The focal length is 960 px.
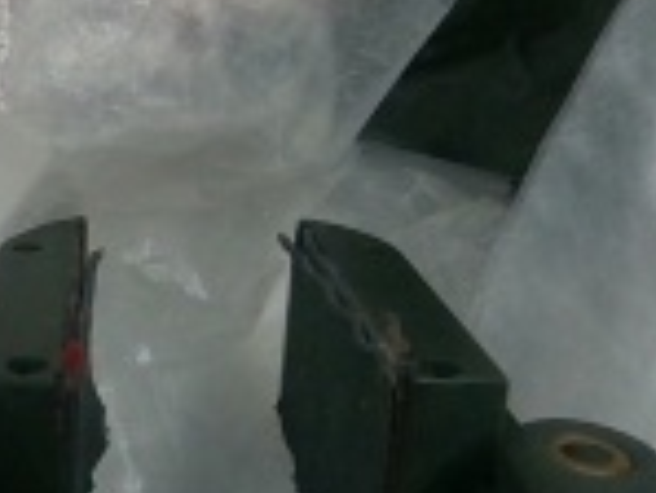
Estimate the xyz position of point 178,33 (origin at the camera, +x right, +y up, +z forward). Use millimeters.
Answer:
(-22, 32, 143)

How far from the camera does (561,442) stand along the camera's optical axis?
3.04 inches

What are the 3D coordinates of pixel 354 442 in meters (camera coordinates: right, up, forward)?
(0.002, -0.017, 0.084)

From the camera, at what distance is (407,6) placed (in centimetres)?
14.3

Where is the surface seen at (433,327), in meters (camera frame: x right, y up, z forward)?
(0.008, -0.007, 0.083)

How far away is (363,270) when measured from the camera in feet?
0.307

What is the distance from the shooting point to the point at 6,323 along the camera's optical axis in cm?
8.0

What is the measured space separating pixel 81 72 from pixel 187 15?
0.018 m

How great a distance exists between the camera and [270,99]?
142 mm

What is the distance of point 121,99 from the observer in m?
0.140

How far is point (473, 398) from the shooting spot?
76 millimetres

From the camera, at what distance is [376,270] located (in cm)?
9.4

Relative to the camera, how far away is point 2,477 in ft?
0.238
